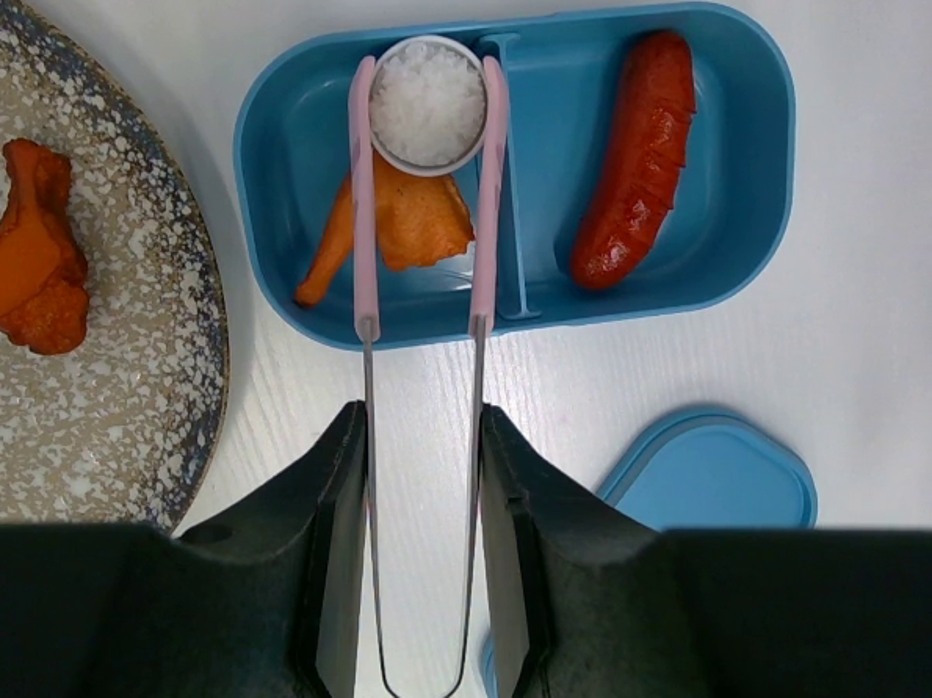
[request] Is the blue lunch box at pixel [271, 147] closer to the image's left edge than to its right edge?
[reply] yes
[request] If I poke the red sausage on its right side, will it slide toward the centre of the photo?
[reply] yes
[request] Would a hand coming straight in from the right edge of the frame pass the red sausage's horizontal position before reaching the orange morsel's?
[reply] yes
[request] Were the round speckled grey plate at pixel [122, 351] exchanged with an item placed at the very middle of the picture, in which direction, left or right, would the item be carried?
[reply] left
